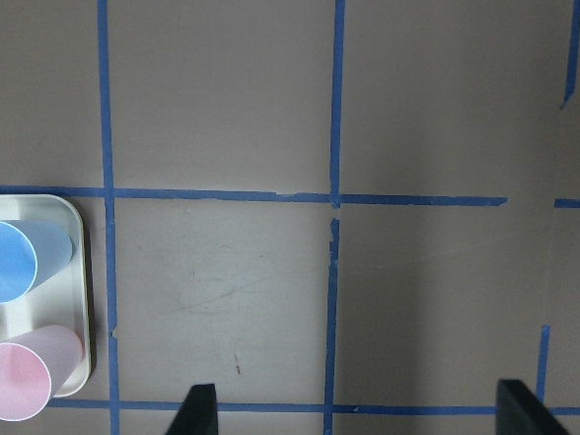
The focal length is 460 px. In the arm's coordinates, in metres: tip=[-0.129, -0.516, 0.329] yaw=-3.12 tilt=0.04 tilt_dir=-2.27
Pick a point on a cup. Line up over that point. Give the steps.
Cup: at (40, 358)
Going straight down, the gripper lands at: (324, 254)
Offset right in the picture ≈ -0.265 m
Offset up in the picture ≈ -0.079 m
Picture right, in the arm's axes = (cos(yaw), sin(yaw)) = (cos(-3.12), sin(-3.12)) = (-1.000, -0.022)
Picture up, in the arm's axes = (-sin(yaw), cos(yaw)) = (0.022, -1.000)
Move = offset right × picture right + offset up × picture up = -0.265 × (-1.000, -0.022) + (-0.079) × (0.022, -1.000) = (0.263, 0.085) m
New position = tip + move = (-0.129, -0.516) + (0.263, 0.085) = (0.134, -0.431) m
Distance to move = √(0.263² + 0.085²) = 0.276 m
Lined up to begin with (within 0.02 m)? 0.276 ≥ 0.02, so no
